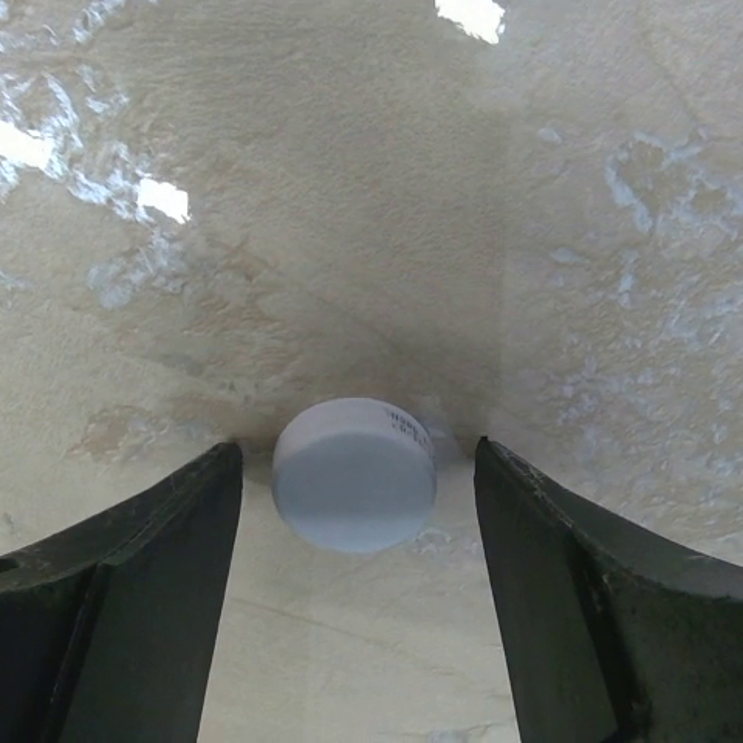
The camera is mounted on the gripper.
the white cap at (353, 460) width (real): 3.7 centimeters
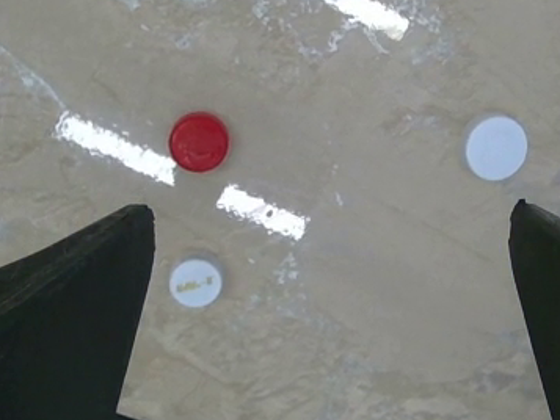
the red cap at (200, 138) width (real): 3.1 centimeters
